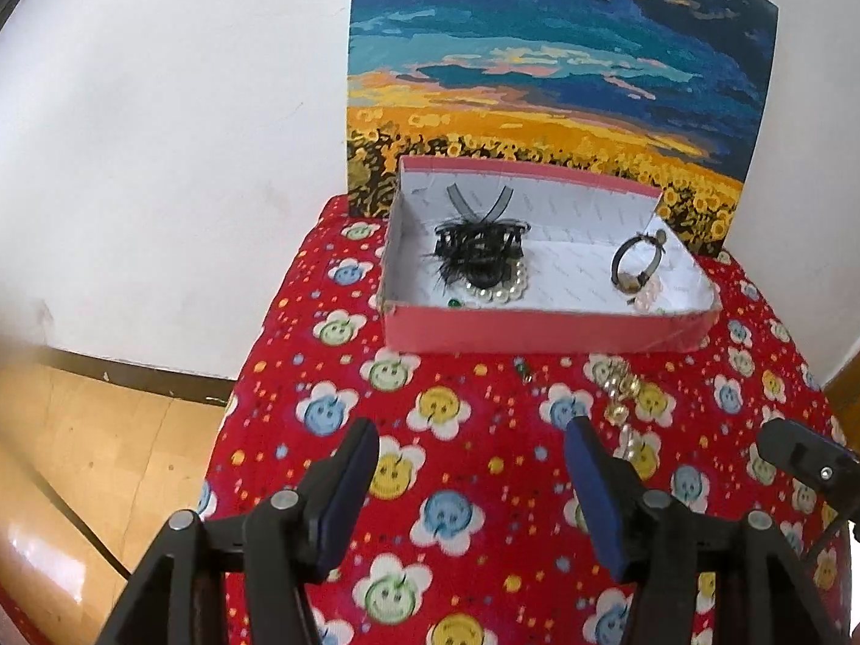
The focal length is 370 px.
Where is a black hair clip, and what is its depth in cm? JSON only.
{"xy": [481, 252], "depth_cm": 29.4}
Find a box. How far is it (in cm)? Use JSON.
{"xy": [580, 216], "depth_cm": 37.4}
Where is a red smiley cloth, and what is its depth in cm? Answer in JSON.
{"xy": [468, 611], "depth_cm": 15.3}
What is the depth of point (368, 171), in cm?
36.8
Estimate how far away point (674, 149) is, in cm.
34.6
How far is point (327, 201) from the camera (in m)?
0.440
